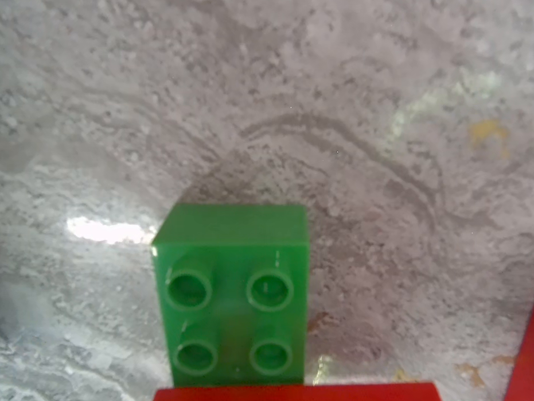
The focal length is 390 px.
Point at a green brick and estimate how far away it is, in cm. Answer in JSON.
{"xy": [230, 253], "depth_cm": 7.8}
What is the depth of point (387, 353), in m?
0.115
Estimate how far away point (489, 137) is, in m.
0.088
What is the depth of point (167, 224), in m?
0.084
